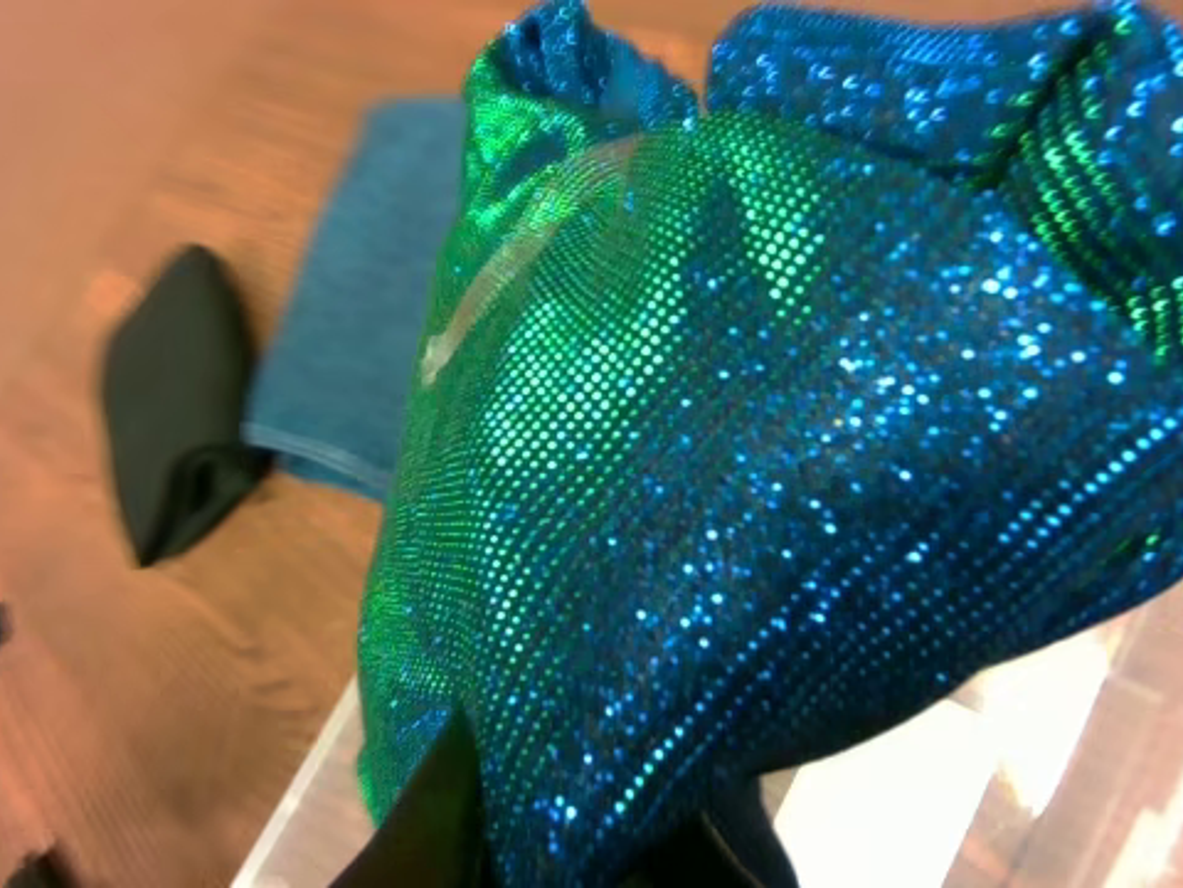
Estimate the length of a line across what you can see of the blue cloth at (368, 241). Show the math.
Physical size ~ 28.4 cm
Edge pixels: (311, 478), (402, 102)
Size in pixels = sqrt((402 - 311)**2 + (478 - 102)**2) = 387 px
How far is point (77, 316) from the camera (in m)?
0.795
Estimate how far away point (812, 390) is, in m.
0.067
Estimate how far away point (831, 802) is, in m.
0.377
